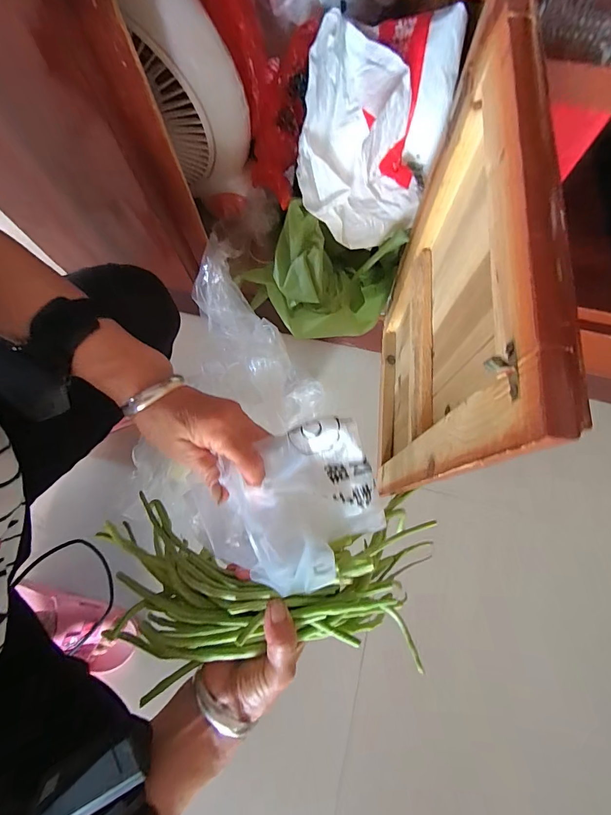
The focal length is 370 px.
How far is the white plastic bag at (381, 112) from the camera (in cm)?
40.1
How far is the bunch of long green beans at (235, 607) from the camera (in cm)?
32.6
